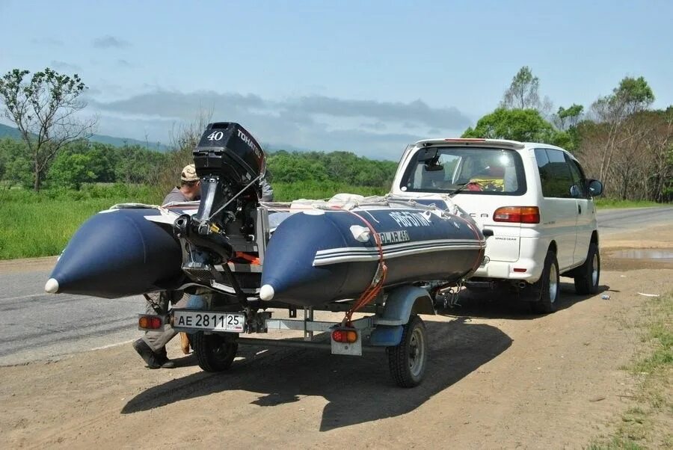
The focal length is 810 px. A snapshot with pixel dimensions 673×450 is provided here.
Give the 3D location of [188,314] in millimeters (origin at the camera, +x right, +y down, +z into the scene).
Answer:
(-1201, 727, 6570)

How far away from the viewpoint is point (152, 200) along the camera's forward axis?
25.1m

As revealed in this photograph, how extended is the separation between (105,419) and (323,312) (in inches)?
195

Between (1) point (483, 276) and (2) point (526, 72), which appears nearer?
(1) point (483, 276)

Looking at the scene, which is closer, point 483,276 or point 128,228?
point 128,228

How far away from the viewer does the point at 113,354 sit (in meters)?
8.30

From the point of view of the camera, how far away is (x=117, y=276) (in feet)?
19.9

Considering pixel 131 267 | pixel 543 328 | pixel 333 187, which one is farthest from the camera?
pixel 333 187

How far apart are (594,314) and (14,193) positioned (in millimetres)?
36520

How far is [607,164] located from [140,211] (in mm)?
66375

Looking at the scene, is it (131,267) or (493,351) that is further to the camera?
(493,351)

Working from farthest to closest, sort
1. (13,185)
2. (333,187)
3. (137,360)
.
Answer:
(13,185), (333,187), (137,360)

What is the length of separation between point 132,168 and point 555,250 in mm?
38210

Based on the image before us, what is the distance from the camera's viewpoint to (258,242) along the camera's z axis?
21.3 feet

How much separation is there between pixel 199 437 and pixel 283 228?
62.5 inches

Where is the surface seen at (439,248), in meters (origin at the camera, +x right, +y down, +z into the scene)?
(0.94, 0.22, 7.40)

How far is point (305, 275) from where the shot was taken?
559cm

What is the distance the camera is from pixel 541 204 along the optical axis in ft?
32.5

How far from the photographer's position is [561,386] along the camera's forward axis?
6.96 meters

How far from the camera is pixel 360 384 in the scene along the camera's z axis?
7.12 meters

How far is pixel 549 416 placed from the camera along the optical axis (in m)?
6.07

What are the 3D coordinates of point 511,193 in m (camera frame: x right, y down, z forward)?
(2.15, -0.38, 9.91)

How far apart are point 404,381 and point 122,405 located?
232 centimetres
